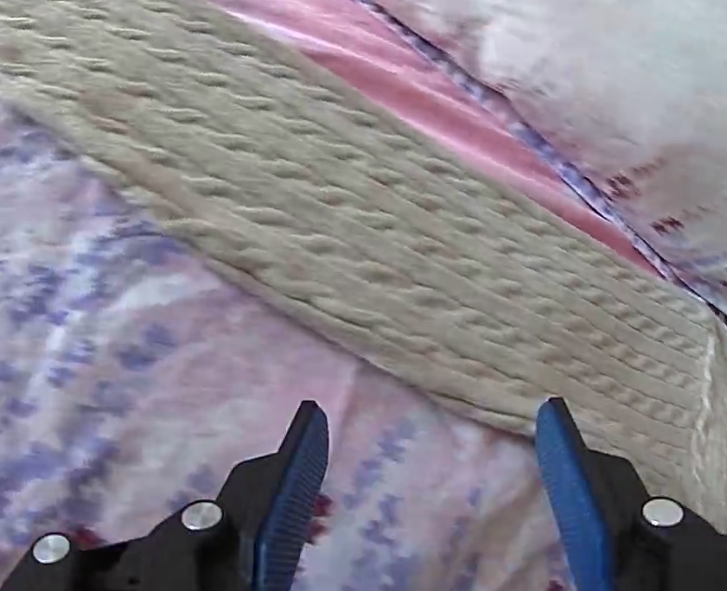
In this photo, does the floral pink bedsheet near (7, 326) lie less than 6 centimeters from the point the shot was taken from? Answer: No
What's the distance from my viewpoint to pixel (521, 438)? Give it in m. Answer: Roughly 0.188 meters
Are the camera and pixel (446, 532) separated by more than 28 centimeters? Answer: No
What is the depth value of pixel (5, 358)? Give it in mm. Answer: Roughly 114 millimeters
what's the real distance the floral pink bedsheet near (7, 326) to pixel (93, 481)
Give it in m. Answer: Roughly 0.046 meters
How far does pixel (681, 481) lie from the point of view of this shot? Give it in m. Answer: Roughly 0.213 meters
